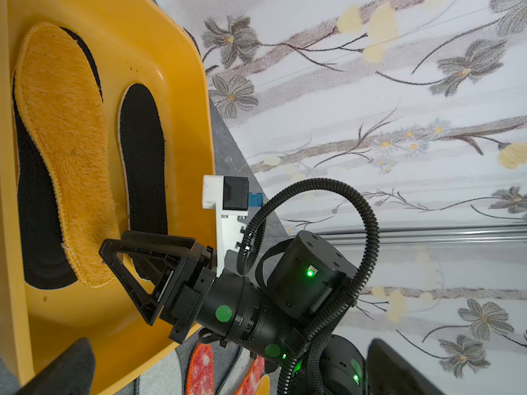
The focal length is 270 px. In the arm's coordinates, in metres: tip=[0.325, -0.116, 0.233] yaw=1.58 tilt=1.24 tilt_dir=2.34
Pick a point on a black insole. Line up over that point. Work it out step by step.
Black insole: at (35, 215)
Where the gripper would land: (4, 323)
Offset right in the picture ≈ 0.032 m
Offset up in the picture ≈ 0.073 m
Picture right, in the arm's axes = (cos(yaw), sin(yaw)) = (cos(1.58), sin(1.58)) = (-0.009, 1.000)
Picture up, in the arm's axes = (-sin(yaw), cos(yaw)) = (-1.000, -0.009)
Move = offset right × picture right + offset up × picture up = 0.032 × (-0.009, 1.000) + 0.073 × (-1.000, -0.009) = (-0.073, 0.031) m
New position = tip + move = (0.325, -0.116) + (-0.073, 0.031) = (0.252, -0.085) m
Distance to move = √((-0.073)² + 0.031²) = 0.079 m
Lined up before moving (within 0.02 m)? 0.079 ≥ 0.02, so no
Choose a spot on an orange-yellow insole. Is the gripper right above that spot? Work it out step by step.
Orange-yellow insole: at (64, 133)
Where the gripper would land: (4, 323)
Offset right in the picture ≈ 0.035 m
Offset up in the picture ≈ 0.142 m
Picture right, in the arm's axes = (cos(yaw), sin(yaw)) = (cos(1.58), sin(1.58)) = (-0.009, 1.000)
Picture up, in the arm's axes = (-sin(yaw), cos(yaw)) = (-1.000, -0.009)
Move = offset right × picture right + offset up × picture up = 0.035 × (-0.009, 1.000) + 0.142 × (-1.000, -0.009) = (-0.142, 0.034) m
New position = tip + move = (0.325, -0.116) + (-0.142, 0.034) = (0.183, -0.082) m
Distance to move = √((-0.142)² + 0.034²) = 0.146 m
Lined up (within 0.02 m)? 0.146 ≥ 0.02, so no
